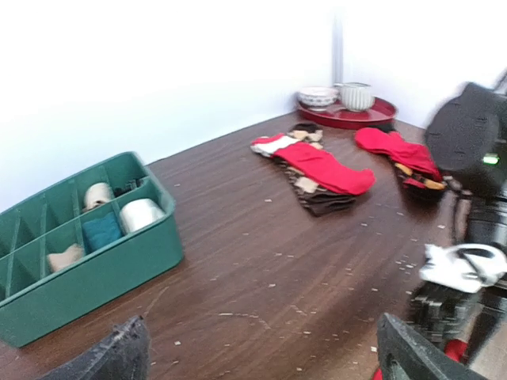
Query: the fingertips are the origin. camera axes are x forward, y right, z down. where is the red sock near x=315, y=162, in millimetres?
Result: 372, 97, -115
